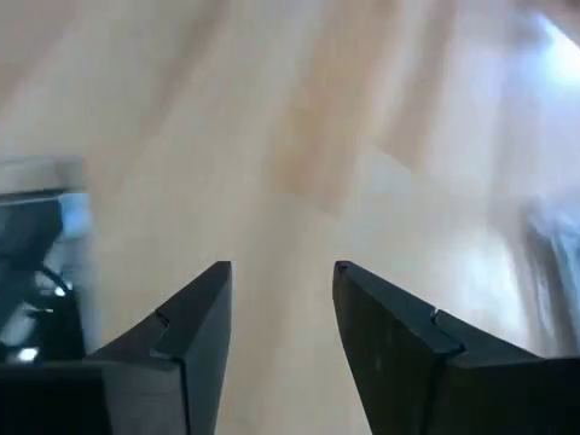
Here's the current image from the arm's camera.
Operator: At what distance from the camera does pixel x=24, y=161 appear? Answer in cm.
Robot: approximately 12.5cm
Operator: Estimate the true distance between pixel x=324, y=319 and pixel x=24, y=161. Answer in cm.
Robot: approximately 12.9cm
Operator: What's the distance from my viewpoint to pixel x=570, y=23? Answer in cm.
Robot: approximately 36.4cm
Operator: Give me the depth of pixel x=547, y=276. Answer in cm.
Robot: approximately 25.2cm
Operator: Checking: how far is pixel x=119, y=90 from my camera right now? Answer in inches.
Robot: approximately 5.8in
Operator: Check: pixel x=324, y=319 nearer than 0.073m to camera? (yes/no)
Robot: no
